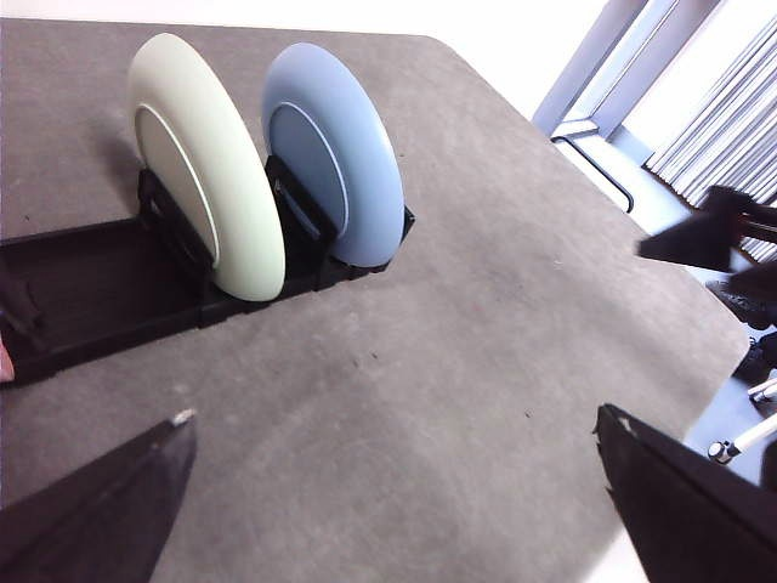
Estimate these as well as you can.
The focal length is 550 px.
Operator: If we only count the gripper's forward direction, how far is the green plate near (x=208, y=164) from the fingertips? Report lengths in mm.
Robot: 233 millimetres
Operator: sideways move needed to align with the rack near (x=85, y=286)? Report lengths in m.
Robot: Left by 0.242 metres
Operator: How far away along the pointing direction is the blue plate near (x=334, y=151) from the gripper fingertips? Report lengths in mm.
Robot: 318 millimetres
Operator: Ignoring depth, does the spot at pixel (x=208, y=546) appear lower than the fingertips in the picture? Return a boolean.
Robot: True
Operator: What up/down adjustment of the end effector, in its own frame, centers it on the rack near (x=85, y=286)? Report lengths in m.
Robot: Down by 0.074 metres
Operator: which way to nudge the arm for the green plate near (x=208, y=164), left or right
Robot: Left
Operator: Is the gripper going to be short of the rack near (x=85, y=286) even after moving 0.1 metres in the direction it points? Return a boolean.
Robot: True
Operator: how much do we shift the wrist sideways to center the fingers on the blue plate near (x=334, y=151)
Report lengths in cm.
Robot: Left by 4.8 centimetres
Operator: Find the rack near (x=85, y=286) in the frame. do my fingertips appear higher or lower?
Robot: Lower
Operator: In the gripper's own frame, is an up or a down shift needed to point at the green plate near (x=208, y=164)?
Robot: Up
